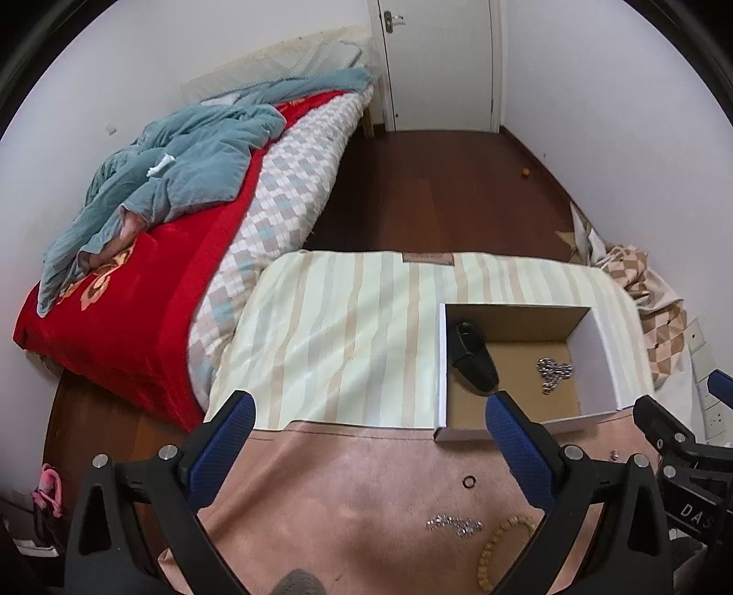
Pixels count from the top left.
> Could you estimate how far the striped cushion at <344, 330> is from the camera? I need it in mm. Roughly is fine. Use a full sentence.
The striped cushion at <344, 330> lies at roughly 333 mm from the camera.
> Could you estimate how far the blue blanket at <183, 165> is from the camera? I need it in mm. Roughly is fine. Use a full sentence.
The blue blanket at <183, 165> lies at roughly 499 mm from the camera.
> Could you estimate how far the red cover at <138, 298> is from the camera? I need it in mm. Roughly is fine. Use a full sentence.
The red cover at <138, 298> lies at roughly 349 mm from the camera.
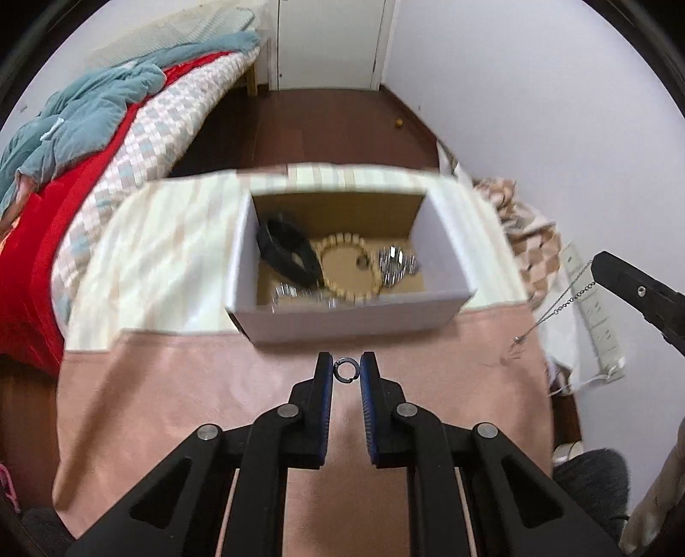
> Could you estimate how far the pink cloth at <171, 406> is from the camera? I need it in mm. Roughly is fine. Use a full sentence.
The pink cloth at <171, 406> lies at roughly 177 mm from the camera.
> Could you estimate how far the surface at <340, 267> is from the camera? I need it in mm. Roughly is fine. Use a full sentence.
The surface at <340, 267> lies at roughly 265 mm from the camera.
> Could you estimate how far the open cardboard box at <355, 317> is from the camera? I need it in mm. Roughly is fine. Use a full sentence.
The open cardboard box at <355, 317> lies at roughly 187 mm from the camera.
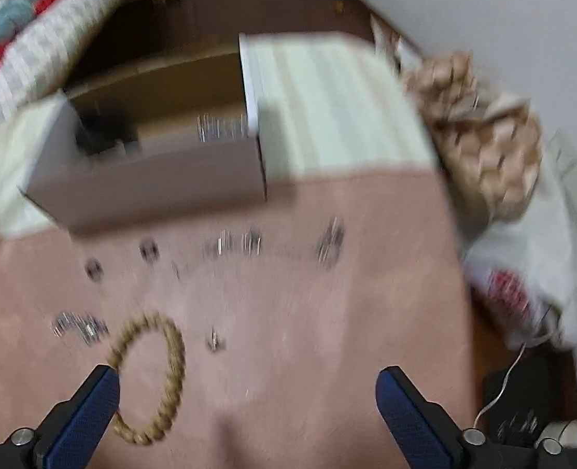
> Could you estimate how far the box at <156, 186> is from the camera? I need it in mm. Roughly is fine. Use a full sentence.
The box at <156, 186> lies at roughly 208 mm from the camera.
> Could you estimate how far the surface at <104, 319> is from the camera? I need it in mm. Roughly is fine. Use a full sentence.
The surface at <104, 319> lies at roughly 197 mm from the camera.
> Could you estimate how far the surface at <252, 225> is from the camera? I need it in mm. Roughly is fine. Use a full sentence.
The surface at <252, 225> lies at roughly 229 mm from the camera.
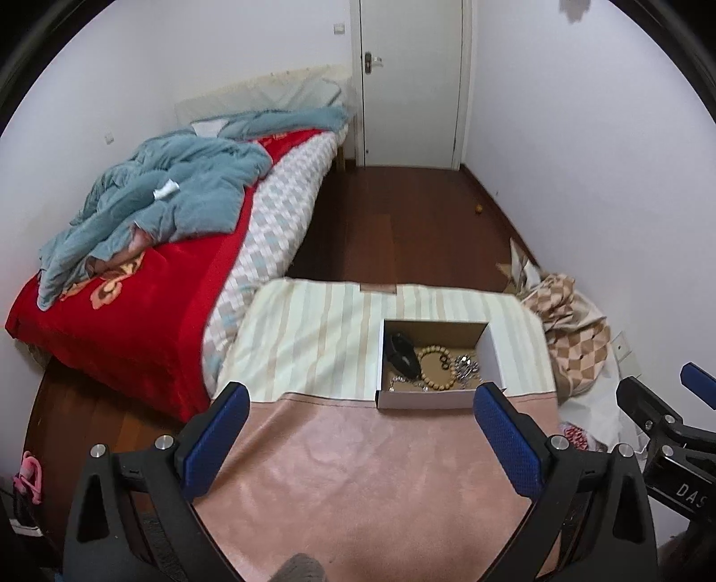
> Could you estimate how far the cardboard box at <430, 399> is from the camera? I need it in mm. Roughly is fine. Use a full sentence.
The cardboard box at <430, 399> lies at roughly 348 mm from the camera.
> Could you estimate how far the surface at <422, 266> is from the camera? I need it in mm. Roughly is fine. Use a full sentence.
The surface at <422, 266> lies at roughly 1275 mm from the camera.
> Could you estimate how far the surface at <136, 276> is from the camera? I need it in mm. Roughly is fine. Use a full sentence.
The surface at <136, 276> lies at roughly 530 mm from the camera.
